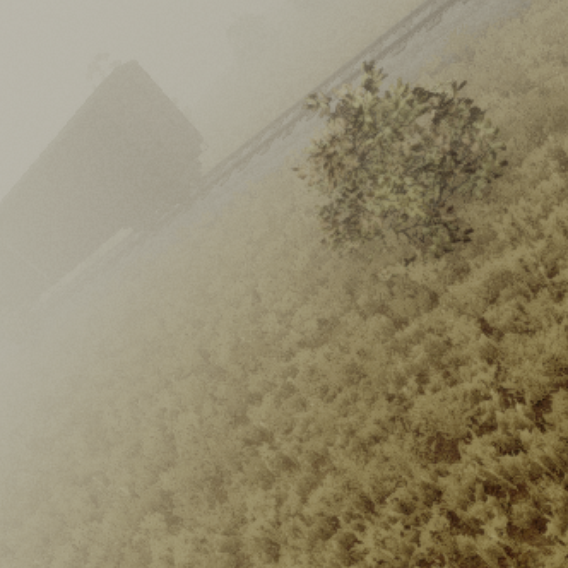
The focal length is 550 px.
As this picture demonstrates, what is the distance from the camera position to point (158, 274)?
19.7 m

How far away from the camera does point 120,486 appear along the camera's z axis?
10429 mm

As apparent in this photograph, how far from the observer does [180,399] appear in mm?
11651

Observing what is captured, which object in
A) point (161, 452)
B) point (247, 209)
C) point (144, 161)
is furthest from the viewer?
point (144, 161)

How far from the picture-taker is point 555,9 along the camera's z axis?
1224 cm

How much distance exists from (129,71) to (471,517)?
20.2 m

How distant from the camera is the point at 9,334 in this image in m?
25.5

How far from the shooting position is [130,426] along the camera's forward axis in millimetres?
12428

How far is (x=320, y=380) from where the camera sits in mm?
8324

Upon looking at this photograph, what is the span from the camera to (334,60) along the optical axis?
74.4 ft

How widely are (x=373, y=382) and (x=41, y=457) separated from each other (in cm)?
1165

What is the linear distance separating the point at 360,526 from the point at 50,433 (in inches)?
462

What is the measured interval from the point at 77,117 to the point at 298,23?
21206 millimetres

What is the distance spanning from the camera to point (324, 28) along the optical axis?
30.5 meters

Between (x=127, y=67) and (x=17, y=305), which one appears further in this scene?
(x=17, y=305)

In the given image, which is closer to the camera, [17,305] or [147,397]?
[147,397]

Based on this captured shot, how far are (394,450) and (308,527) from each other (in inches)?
57.8

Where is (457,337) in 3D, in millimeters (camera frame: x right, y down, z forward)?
(2266, 759, 7292)

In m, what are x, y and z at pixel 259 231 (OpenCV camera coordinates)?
(-0.69, -1.25, 14.85)

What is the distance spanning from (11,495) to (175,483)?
275 inches

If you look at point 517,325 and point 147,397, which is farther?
point 147,397

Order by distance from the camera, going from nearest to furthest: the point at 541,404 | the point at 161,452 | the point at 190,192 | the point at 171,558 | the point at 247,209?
the point at 541,404 → the point at 171,558 → the point at 161,452 → the point at 247,209 → the point at 190,192

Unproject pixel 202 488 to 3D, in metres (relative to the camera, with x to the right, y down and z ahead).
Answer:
(-1.38, 3.46, 8.72)
